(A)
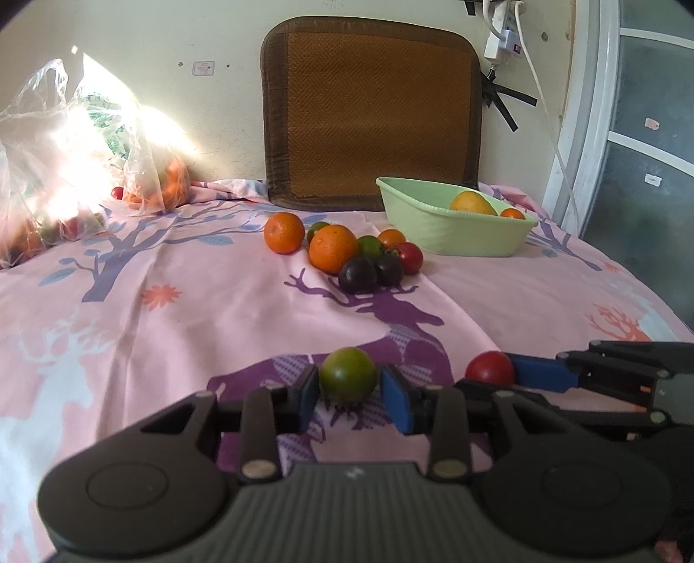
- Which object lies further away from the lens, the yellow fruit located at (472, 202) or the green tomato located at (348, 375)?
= yellow fruit
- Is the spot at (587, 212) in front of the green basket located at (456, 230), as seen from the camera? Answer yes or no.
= no
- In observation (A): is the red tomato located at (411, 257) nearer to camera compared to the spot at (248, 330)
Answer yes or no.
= no
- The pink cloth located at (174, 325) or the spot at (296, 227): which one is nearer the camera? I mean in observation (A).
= pink cloth located at (174, 325)
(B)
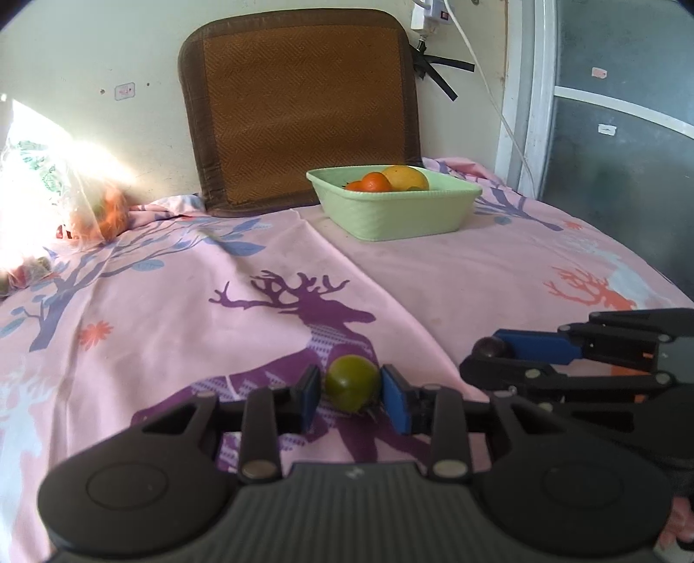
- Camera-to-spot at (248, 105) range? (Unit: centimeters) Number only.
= 40.7
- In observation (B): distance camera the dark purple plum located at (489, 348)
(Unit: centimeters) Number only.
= 16.6
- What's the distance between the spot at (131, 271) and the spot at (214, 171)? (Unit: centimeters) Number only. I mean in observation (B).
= 24.5
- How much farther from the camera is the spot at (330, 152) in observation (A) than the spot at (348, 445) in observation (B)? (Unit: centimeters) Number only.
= 34.6
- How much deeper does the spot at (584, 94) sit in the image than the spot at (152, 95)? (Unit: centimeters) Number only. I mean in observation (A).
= 13.2
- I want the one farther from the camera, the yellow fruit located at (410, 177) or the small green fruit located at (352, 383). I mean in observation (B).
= yellow fruit
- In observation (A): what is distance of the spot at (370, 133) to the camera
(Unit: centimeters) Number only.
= 47.7
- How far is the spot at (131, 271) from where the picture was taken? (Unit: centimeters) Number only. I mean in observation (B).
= 26.4
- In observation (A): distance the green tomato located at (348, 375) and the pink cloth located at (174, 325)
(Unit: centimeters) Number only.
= 12.1
